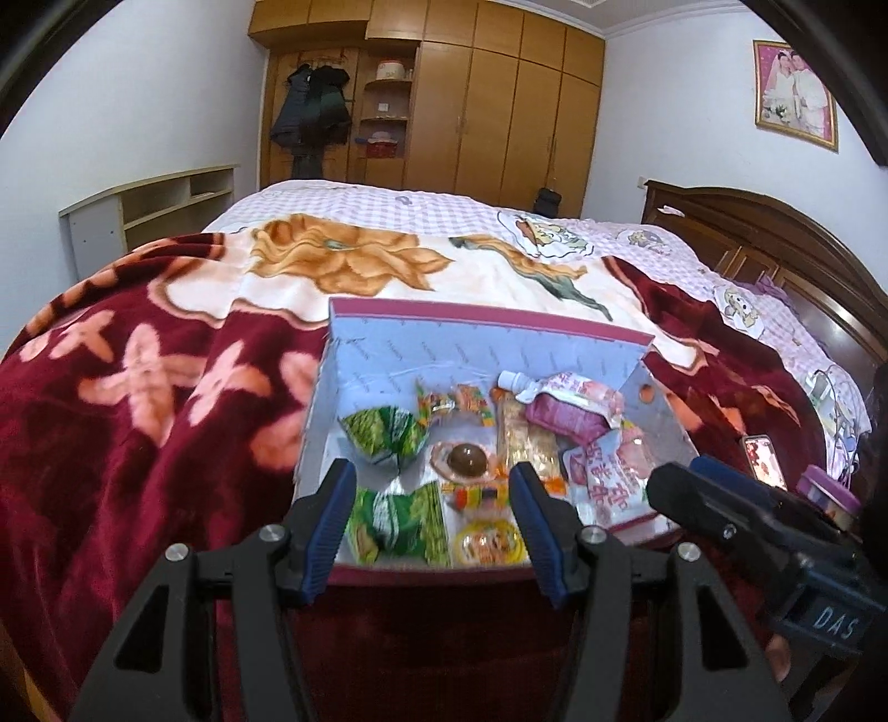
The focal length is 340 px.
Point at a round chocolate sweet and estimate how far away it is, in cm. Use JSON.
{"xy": [467, 460], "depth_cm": 23.2}
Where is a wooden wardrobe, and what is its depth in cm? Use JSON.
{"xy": [470, 96], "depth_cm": 198.5}
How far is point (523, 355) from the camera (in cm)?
27.1
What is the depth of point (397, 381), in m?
0.282
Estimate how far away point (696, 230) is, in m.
1.287
